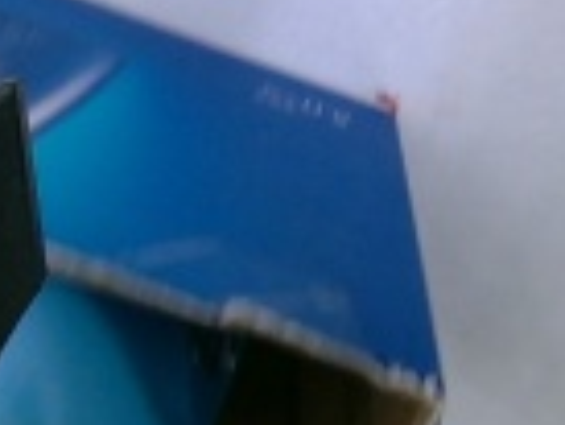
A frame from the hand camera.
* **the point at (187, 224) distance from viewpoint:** 19 cm
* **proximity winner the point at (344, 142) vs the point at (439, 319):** the point at (344, 142)
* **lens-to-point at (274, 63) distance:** 32 cm
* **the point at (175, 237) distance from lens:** 19 cm
